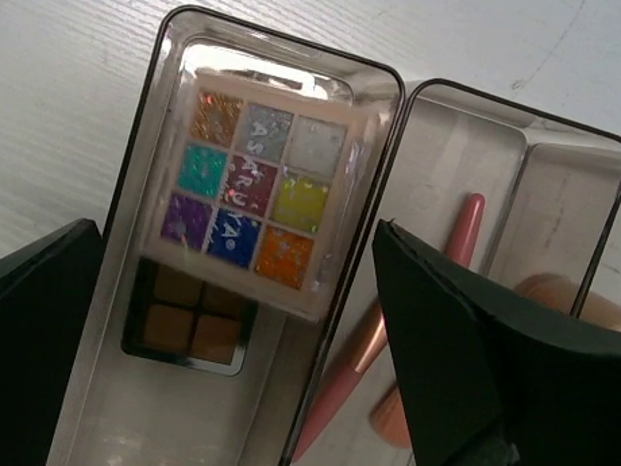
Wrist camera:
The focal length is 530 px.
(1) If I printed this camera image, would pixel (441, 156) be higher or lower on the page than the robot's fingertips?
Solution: Higher.
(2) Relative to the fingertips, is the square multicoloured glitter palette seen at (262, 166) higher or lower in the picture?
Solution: Higher.
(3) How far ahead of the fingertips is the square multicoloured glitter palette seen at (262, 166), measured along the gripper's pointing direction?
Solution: 4.4 cm.
